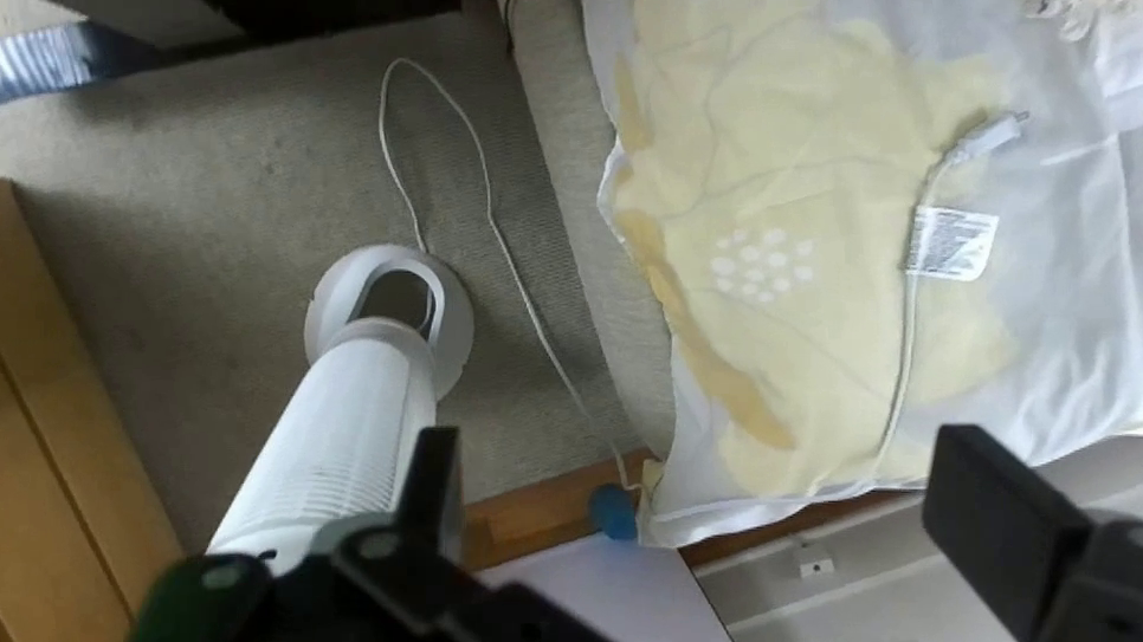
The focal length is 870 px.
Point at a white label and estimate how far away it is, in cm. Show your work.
Position in the image: (949, 233)
Edges: (945, 278), (957, 209)
Apparent span = √((957 - 945)² + (278 - 209)²) = 70 px
Real span ≈ 5.2 cm
Depth = focal length × real span / apparent span = 870 × 5.2 / 70 = 64.6 cm
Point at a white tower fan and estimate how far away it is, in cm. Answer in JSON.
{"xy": [386, 363], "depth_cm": 85.4}
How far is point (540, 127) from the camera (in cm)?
101.7
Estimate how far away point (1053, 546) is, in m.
0.124
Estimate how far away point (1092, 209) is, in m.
0.665
